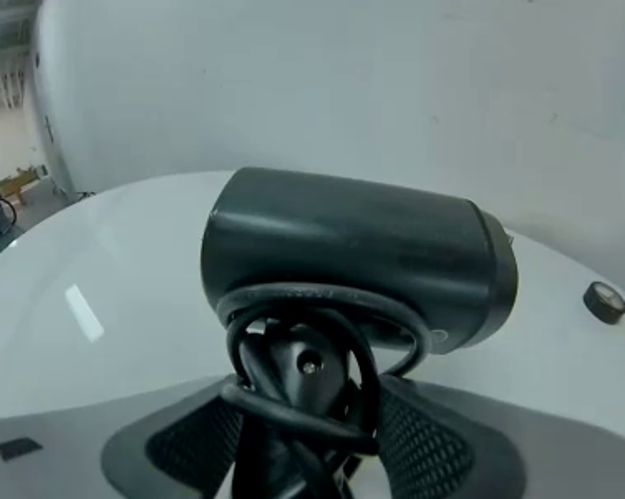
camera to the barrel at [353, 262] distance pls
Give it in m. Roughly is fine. Around 0.09 m
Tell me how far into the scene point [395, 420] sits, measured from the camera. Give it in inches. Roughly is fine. Around 3 in
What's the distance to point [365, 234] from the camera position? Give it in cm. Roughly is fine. Around 9 cm
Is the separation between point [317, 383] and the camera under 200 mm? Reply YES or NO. YES
